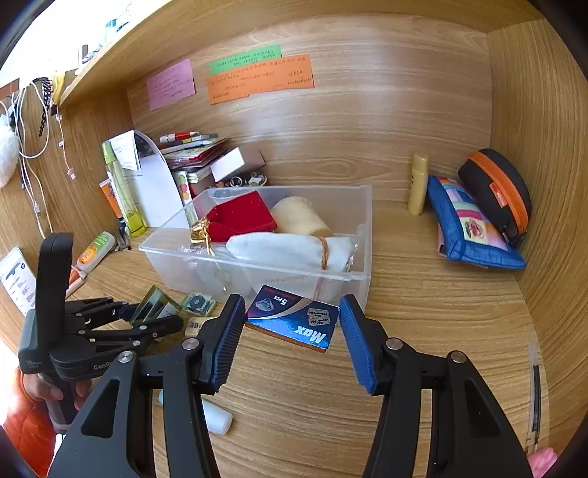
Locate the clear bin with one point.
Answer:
[364, 228]

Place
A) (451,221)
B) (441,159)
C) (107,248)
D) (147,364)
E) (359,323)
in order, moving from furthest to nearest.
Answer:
(107,248)
(441,159)
(451,221)
(359,323)
(147,364)

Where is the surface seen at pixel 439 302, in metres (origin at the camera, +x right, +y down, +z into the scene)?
(0.162, 0.063, 0.203)

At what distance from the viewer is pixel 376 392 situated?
0.060 metres

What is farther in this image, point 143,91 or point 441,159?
point 143,91

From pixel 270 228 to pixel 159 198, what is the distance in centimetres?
29.9

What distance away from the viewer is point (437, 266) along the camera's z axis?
24.5cm

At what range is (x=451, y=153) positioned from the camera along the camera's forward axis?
11.61 inches

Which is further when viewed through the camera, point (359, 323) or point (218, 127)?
point (218, 127)

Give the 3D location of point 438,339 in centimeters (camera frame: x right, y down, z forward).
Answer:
(14.1, 9.2, 17.0)

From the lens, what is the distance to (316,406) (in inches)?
5.72

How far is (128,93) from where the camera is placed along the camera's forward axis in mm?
373

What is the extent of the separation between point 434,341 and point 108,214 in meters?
0.642

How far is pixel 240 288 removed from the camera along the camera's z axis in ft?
0.712

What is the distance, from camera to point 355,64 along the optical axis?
0.870 feet

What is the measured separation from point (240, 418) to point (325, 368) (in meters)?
0.085

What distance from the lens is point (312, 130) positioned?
0.358 m

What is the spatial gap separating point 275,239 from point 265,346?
10.2cm
